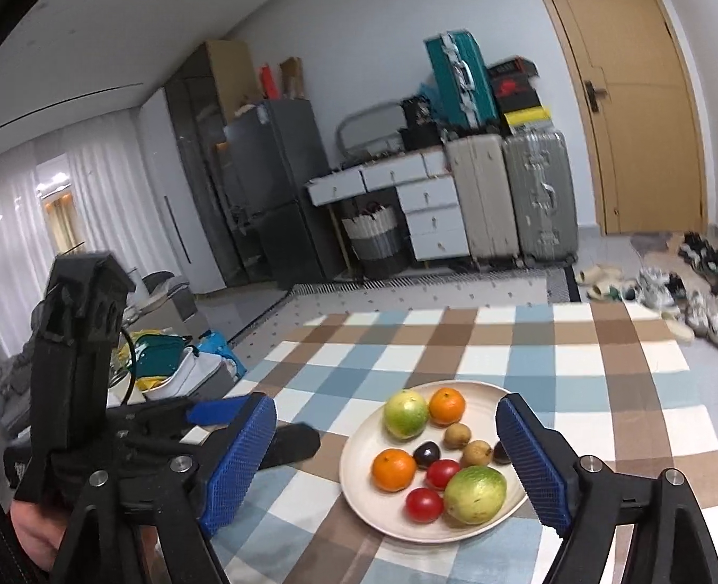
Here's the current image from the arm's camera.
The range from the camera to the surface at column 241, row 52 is 2.3 m.
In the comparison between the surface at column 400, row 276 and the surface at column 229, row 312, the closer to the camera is the surface at column 400, row 276.
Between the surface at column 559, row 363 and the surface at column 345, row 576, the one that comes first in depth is the surface at column 345, row 576.
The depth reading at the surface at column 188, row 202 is 3.0 m.
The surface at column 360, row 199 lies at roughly 2.3 m from the camera.
